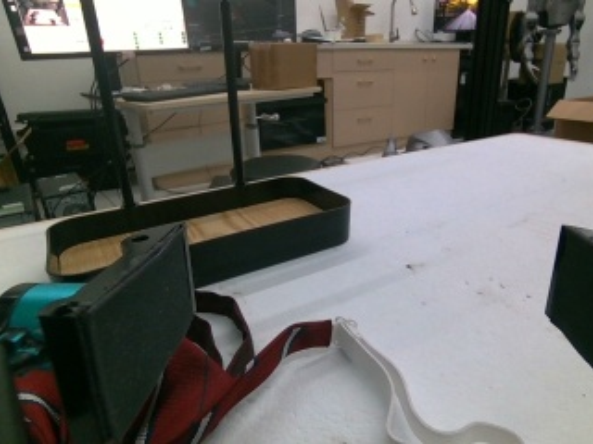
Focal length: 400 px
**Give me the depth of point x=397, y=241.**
Point x=397, y=241 sits about 305 millimetres away.

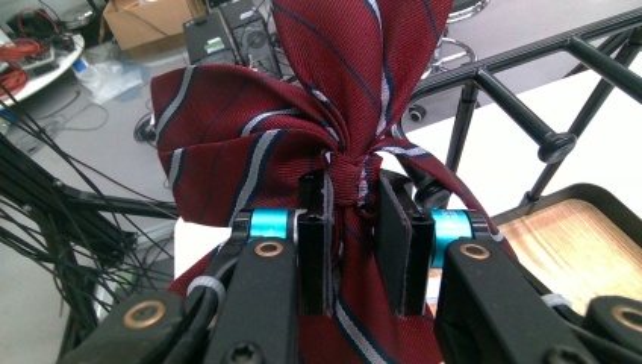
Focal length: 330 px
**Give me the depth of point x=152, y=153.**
Point x=152, y=153 sits about 1505 millimetres away.

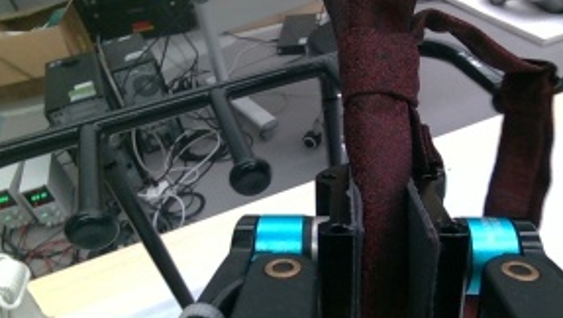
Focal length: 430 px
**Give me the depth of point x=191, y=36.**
Point x=191, y=36 sits about 2569 millimetres away.

